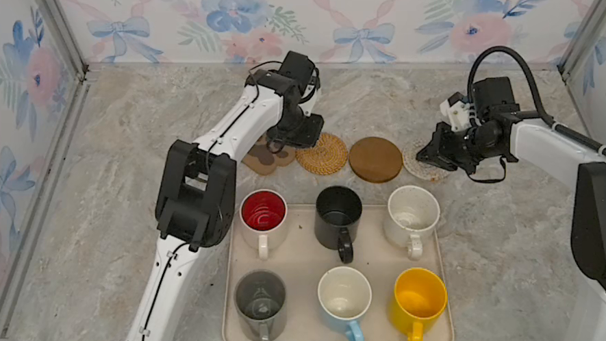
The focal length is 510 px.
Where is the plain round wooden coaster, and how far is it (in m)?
(374, 159), 1.059 m
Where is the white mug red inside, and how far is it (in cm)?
(263, 214), 95.3 cm
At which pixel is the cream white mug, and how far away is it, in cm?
(413, 214), 96.1 cm
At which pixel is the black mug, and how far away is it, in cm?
(337, 213), 96.3 cm
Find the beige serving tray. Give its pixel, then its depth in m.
(300, 261), 0.924 m
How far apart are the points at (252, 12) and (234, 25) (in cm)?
5.6
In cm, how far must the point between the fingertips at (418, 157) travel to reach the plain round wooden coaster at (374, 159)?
9.8
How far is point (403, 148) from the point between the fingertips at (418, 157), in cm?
8.0
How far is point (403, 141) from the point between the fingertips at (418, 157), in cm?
9.9
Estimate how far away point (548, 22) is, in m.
1.172
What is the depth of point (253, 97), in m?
0.786
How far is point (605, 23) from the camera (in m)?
1.122
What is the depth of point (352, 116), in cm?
114.1
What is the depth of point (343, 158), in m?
1.060
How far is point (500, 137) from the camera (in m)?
0.766
